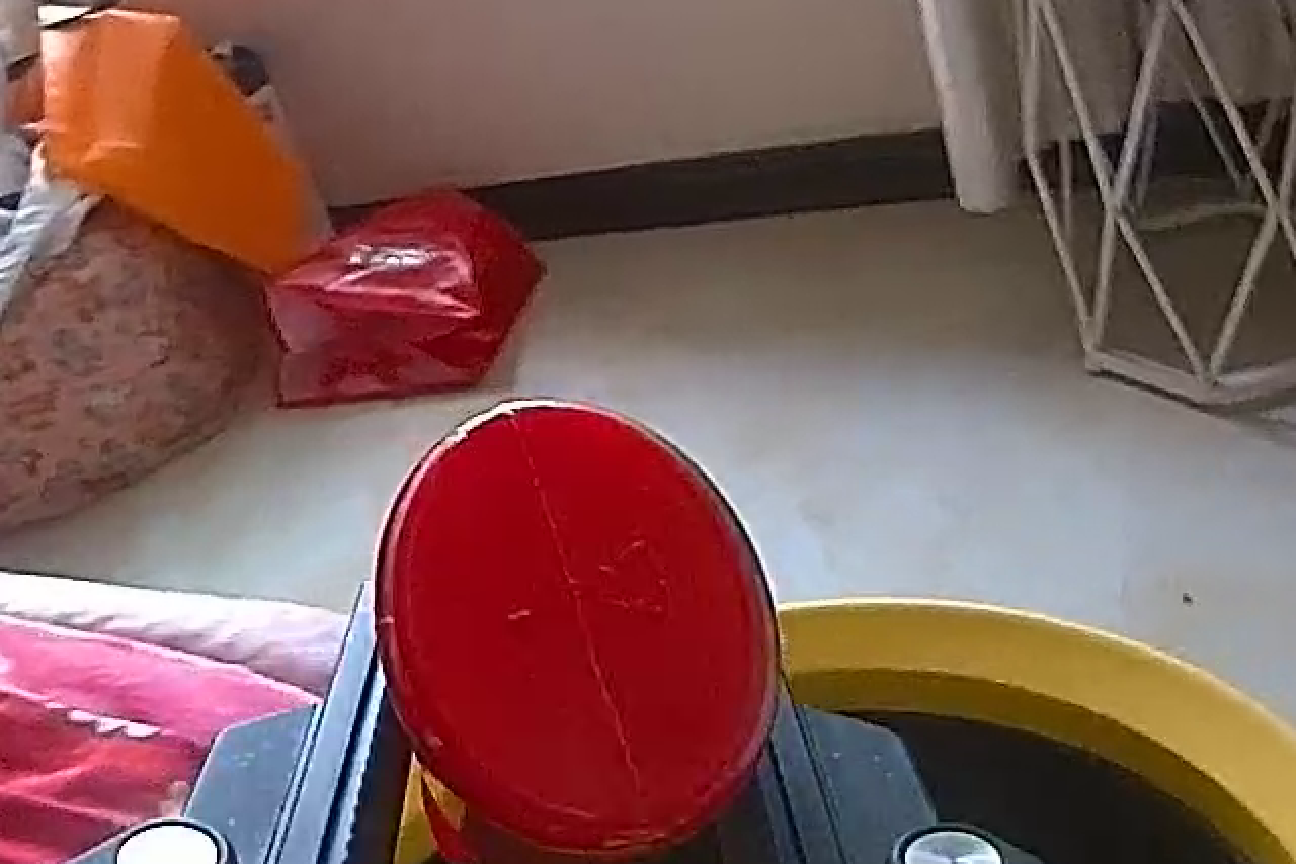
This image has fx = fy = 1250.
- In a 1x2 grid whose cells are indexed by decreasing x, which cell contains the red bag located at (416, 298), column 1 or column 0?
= column 1
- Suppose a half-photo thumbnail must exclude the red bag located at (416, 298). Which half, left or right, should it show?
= right
